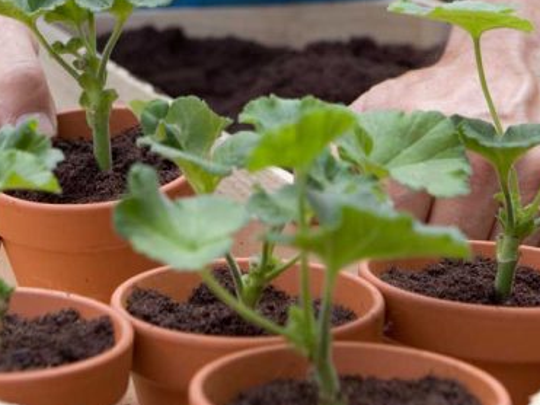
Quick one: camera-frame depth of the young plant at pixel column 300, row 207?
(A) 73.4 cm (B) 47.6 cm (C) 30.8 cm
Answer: (A)
